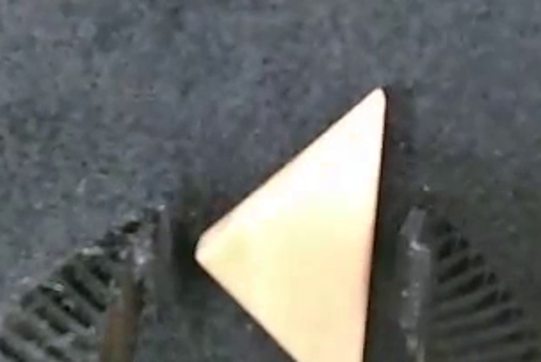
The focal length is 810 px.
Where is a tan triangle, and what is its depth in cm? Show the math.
Pixel: (289, 254)
Edge pixels: (201, 237), (371, 253)
Size in the image = √((371 − 201)² + (253 − 237)²) = 171 px
True size ≈ 2.6 cm
Depth = focal length × true size / size in the image = 810 × 2.6 / 171 = 12.3 cm
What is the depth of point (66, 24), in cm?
11.9
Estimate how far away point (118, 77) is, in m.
0.120
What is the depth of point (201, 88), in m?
0.120
